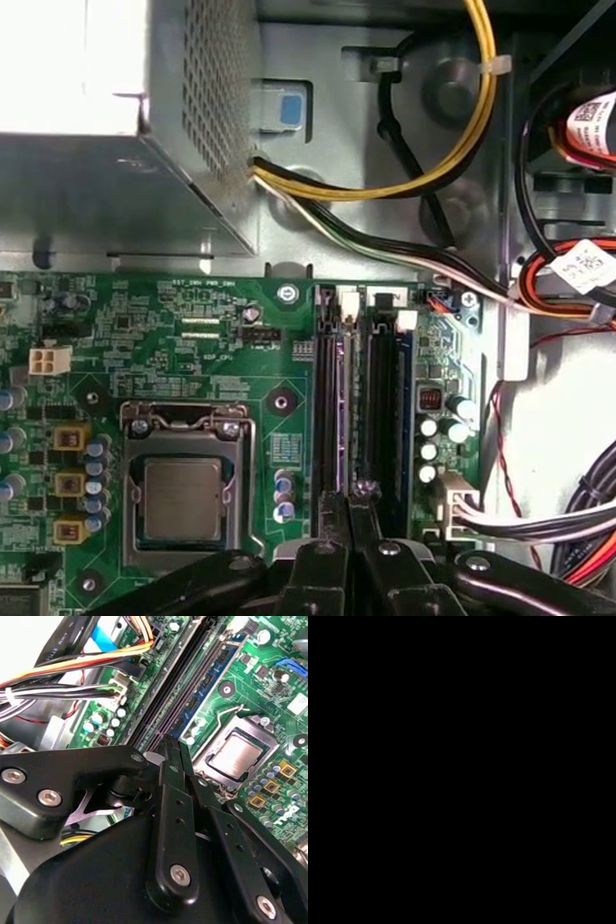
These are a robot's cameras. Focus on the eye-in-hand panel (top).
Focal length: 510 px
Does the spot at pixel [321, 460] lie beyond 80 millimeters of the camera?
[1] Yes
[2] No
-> 1
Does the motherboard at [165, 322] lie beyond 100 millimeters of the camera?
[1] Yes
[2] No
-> 1
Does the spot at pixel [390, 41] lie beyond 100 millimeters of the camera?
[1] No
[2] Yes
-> 2
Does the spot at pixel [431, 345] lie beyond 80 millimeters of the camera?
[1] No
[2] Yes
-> 2
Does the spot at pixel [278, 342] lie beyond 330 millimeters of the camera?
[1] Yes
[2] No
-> 2
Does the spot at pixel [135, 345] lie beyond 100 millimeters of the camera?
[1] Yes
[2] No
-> 1
